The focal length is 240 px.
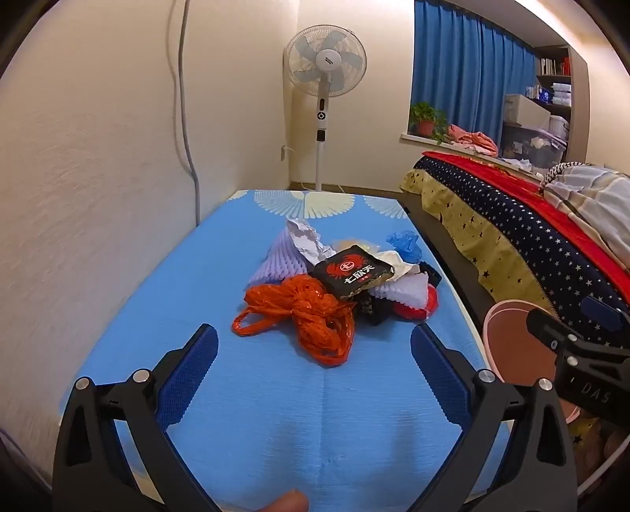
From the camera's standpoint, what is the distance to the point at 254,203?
584 mm

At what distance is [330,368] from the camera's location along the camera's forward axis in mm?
224

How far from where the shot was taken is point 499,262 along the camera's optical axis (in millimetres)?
464

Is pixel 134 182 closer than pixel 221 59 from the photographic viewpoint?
Yes

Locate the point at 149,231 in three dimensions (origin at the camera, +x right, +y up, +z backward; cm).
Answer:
(-25.0, 3.9, -30.1)

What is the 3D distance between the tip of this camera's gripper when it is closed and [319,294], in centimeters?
12.7

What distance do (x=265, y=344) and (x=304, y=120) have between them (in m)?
1.512

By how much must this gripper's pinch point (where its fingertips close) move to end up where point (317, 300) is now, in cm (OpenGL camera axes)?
(0.2, -1.0, -11.8)

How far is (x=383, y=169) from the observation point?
61.37 inches

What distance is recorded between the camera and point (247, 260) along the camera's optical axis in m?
0.375

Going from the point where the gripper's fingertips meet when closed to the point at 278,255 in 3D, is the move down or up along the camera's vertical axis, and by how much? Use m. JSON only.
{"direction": "up", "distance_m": 0.038}

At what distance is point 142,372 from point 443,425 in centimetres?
23.6

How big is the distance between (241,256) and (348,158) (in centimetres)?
136.4

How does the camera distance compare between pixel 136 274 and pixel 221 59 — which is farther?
pixel 221 59

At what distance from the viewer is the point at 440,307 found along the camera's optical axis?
0.300m

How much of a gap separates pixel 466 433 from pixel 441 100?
2.545 metres

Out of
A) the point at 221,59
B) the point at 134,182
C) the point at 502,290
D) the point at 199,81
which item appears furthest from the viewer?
the point at 502,290

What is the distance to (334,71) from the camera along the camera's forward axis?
3.235 ft

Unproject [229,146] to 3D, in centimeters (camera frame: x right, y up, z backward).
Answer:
(-22.2, 28.6, -55.3)

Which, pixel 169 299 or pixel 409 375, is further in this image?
pixel 169 299

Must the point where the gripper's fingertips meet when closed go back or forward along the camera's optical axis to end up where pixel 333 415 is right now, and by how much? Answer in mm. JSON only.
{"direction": "forward", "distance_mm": 49}

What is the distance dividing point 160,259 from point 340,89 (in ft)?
4.076

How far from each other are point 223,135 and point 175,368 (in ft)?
1.890

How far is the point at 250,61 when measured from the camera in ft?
1.777

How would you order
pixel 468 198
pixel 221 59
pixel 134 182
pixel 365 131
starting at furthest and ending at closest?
pixel 365 131, pixel 468 198, pixel 221 59, pixel 134 182

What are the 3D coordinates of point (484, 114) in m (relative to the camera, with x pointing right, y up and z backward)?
(1.700, 1.444, -1.679)

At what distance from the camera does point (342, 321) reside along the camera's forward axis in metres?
0.249
